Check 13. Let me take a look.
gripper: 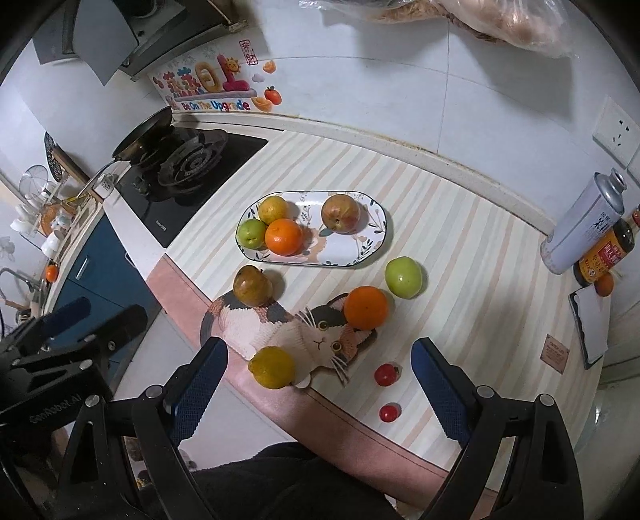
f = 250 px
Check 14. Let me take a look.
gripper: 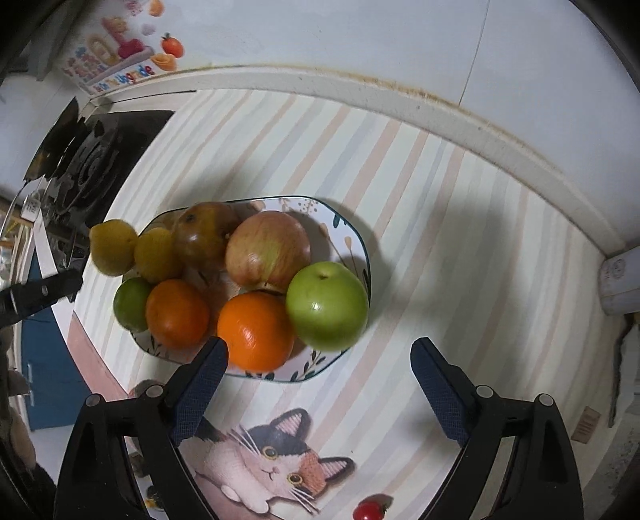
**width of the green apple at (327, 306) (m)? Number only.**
0.052

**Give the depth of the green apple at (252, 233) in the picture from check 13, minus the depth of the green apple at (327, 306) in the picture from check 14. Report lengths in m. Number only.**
0.267

